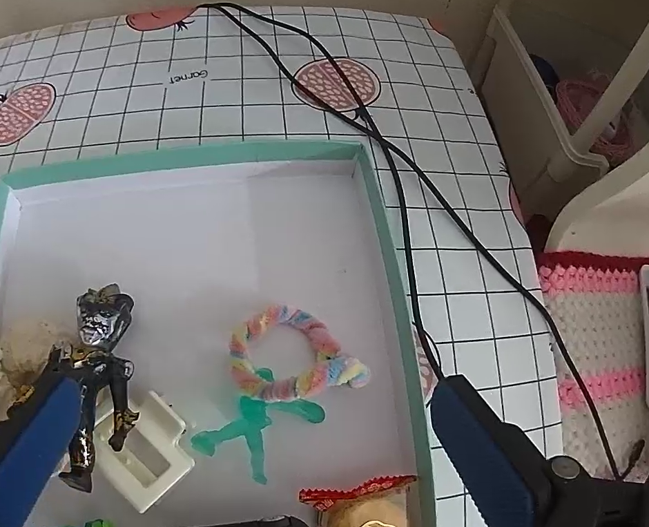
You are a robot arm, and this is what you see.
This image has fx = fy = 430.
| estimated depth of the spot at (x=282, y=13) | 339 mm |
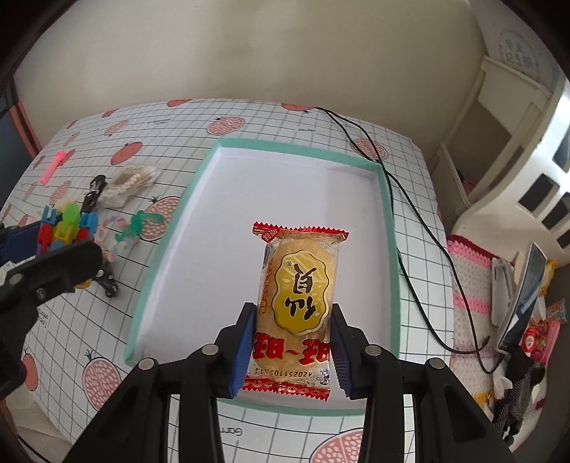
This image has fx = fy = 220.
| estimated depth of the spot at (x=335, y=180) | 281 mm |
